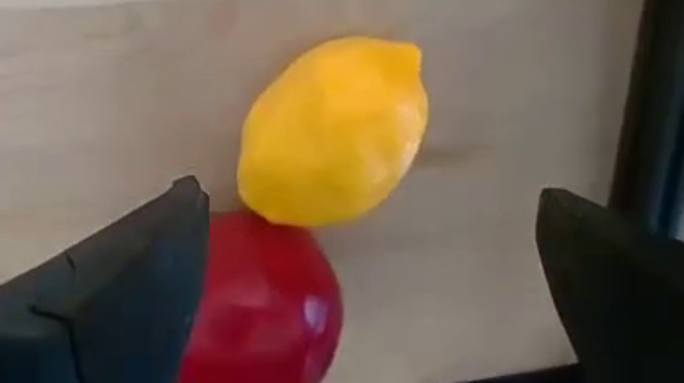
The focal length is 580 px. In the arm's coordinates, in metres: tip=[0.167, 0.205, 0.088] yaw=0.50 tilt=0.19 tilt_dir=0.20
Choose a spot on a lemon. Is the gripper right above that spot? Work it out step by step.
Lemon: pixel (333, 131)
Where the gripper would land: (323, 80)
Gap right in the image ≈ 0.001 m
Gap up in the image ≈ -0.012 m
Image right, in the arm's axes = (cos(yaw), sin(yaw)) = (cos(0.50), sin(0.50)) = (0.878, 0.479)
Image up, in the arm's axes = (-sin(yaw), cos(yaw)) = (-0.479, 0.878)
Move = gap right × image right + gap up × image up = 0.001 × (0.878, 0.479) + (-0.012) × (-0.479, 0.878) = (0.007, -0.010) m
Goal = tip + move = (0.167, 0.205) + (0.007, -0.010) = (0.174, 0.195) m
Distance to move = √(0.007² + (-0.010)²) = 0.012 m
Lined up (within 0.02 m)? 0.012 < 0.02, so yes
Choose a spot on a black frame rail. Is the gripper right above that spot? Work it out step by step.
Black frame rail: pixel (656, 51)
Where the gripper would land: (323, 80)
Gap right in the image ≈ 0.127 m
Gap up in the image ≈ -0.006 m, ignoring height (the point only appears above the landing spot because of the viewpoint)
Image right, in the arm's axes = (cos(yaw), sin(yaw)) = (cos(0.50), sin(0.50)) = (0.878, 0.479)
Image up, in the arm's axes = (-sin(yaw), cos(yaw)) = (-0.479, 0.878)
Move = gap right × image right + gap up × image up = 0.127 × (0.878, 0.479) + (-0.006) × (-0.479, 0.878) = (0.114, 0.056) m
Goal = tip + move = (0.167, 0.205) + (0.114, 0.056) = (0.281, 0.261) m
Distance to move = √(0.114² + 0.056²) = 0.127 m
Lined up (within 0.02 m)? 0.127 ≥ 0.02, so no
